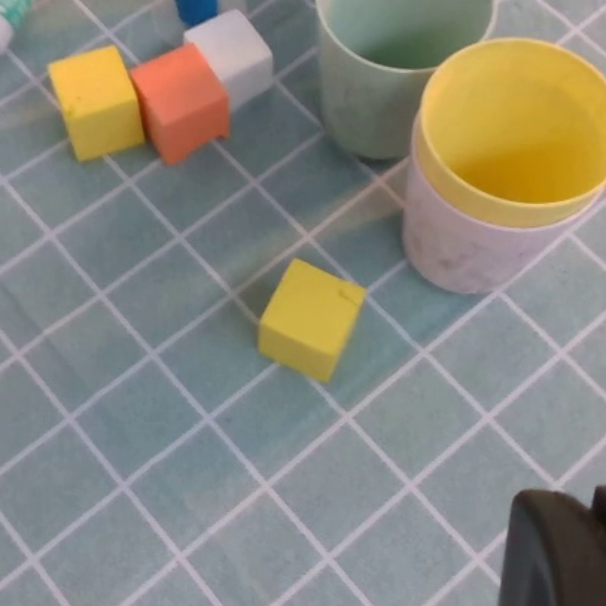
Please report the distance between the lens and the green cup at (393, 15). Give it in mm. 436 mm
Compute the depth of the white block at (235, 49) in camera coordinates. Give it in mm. 440 mm
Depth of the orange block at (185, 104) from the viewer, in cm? 42 cm
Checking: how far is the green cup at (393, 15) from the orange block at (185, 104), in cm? 11 cm
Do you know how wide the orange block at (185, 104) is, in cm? 4 cm
